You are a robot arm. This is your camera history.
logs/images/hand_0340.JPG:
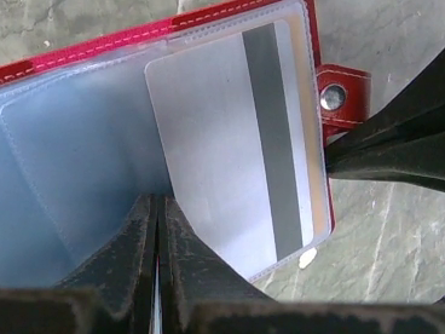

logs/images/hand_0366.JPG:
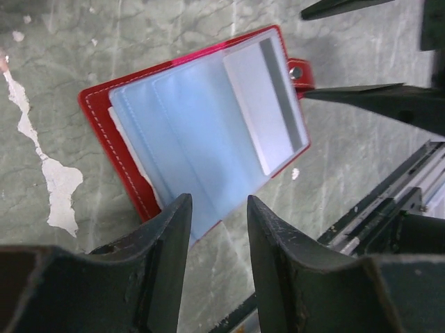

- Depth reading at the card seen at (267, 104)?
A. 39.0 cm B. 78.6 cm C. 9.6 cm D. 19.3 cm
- D.
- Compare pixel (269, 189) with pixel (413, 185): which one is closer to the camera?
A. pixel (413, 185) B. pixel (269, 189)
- B.
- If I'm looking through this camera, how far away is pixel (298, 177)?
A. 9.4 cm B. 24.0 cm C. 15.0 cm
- B.
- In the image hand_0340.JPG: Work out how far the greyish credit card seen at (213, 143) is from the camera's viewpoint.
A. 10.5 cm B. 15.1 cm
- B.
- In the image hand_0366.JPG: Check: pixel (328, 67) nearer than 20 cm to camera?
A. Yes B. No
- B.
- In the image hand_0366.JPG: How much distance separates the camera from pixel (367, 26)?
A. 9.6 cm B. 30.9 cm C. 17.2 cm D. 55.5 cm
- B.
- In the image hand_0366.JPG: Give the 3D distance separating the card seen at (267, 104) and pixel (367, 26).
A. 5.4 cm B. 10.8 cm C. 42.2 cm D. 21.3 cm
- D.
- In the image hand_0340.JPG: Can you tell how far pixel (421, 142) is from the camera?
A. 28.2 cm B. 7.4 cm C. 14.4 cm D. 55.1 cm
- C.
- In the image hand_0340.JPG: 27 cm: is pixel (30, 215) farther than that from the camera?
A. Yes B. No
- B.
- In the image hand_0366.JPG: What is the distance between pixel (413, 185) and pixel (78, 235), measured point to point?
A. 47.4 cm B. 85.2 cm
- A.
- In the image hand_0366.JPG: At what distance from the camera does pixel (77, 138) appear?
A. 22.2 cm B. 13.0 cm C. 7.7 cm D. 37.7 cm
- B.
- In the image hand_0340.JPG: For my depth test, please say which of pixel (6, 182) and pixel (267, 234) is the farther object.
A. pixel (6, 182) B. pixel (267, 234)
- B.
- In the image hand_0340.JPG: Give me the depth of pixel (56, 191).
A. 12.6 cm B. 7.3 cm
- A.
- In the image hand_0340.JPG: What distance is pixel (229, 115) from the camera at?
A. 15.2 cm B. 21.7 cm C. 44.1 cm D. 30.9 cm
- A.
